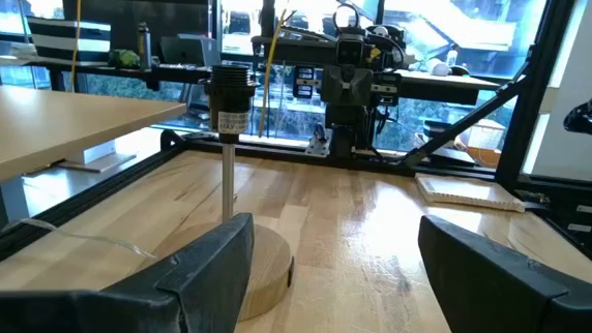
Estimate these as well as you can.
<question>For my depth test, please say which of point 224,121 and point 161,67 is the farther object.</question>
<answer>Point 161,67.</answer>
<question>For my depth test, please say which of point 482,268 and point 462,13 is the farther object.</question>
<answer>Point 462,13.</answer>
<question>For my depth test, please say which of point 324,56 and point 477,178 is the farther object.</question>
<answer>Point 324,56.</answer>
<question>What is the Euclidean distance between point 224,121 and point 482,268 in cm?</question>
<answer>25.9 cm.</answer>
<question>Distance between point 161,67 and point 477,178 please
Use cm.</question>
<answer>208.1 cm.</answer>
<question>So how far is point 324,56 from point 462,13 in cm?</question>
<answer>274.4 cm.</answer>
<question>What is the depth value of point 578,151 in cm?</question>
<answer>240.4 cm.</answer>
